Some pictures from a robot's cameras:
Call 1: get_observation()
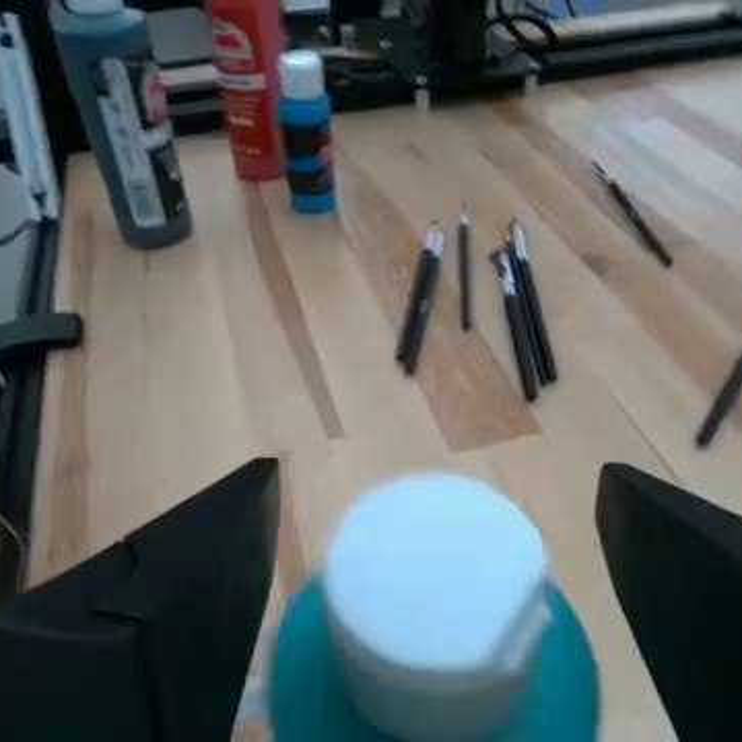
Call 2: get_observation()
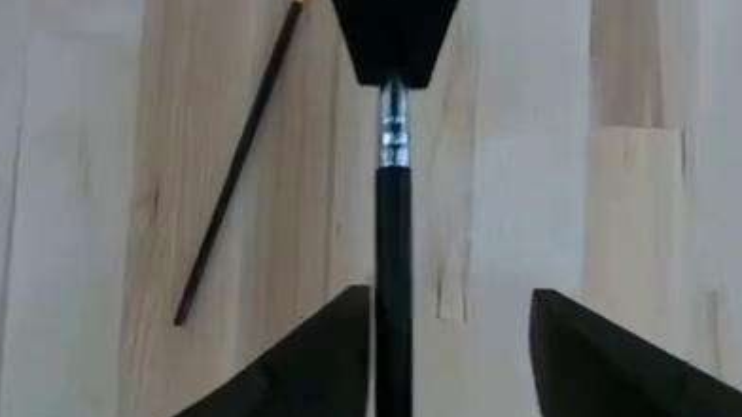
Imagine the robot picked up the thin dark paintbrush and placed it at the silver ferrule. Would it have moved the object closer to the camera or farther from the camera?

closer

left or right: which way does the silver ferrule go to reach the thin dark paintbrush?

left

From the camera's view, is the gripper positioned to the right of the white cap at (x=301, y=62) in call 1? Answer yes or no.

Yes

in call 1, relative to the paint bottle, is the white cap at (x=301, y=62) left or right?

right

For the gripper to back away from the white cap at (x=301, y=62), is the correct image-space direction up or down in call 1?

down

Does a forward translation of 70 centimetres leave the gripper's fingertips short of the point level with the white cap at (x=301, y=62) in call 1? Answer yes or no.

No

